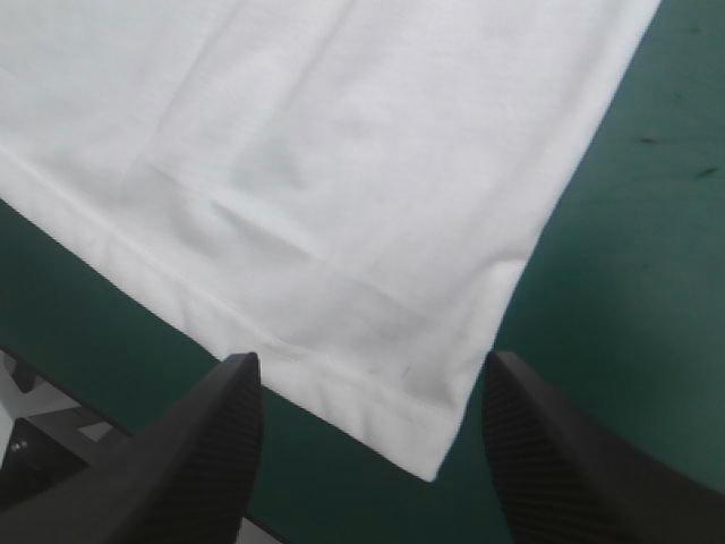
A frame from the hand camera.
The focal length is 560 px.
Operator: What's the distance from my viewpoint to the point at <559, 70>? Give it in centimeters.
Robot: Roughly 18 centimeters from the viewpoint.
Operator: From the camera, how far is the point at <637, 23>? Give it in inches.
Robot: I'd estimate 7 inches.
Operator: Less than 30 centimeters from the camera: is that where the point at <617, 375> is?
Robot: Yes.
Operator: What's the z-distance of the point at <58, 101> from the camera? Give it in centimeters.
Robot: I'd say 25 centimeters.
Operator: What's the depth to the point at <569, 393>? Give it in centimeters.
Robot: About 18 centimeters.
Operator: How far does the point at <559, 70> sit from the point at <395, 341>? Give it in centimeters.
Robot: It's about 11 centimeters.
